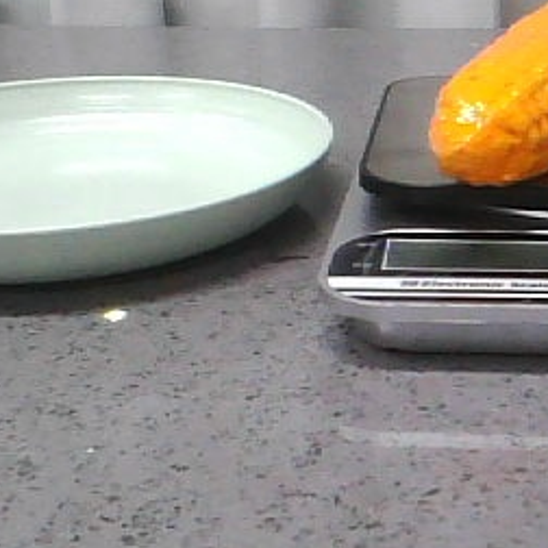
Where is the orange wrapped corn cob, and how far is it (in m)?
(540, 81), 0.310 m
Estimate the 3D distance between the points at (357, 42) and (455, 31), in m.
0.106
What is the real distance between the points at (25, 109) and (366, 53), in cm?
40.8
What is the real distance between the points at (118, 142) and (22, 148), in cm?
4.0
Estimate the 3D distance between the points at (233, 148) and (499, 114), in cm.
19.6
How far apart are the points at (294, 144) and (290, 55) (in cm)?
35.2
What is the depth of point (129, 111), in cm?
48.3
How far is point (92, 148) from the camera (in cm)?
47.3
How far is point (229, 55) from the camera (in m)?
0.818
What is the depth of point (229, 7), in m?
0.805
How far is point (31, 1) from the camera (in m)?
0.817
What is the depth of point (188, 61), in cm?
82.3
